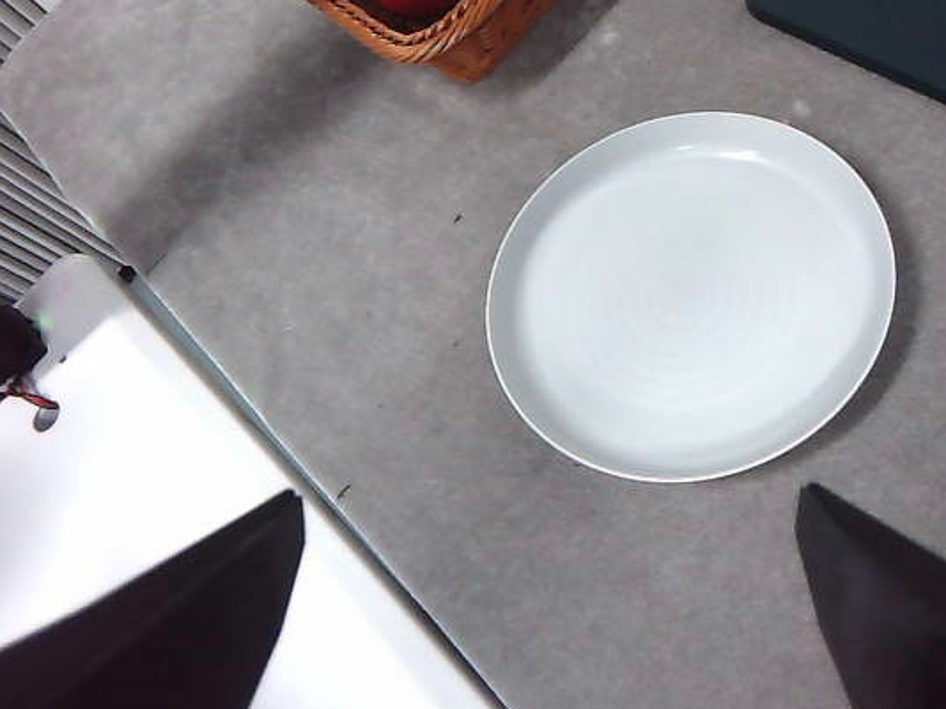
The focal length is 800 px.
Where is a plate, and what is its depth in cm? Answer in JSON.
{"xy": [691, 295], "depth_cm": 37.5}
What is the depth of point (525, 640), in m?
0.340
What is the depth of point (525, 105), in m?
0.463
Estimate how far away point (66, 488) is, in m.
0.460
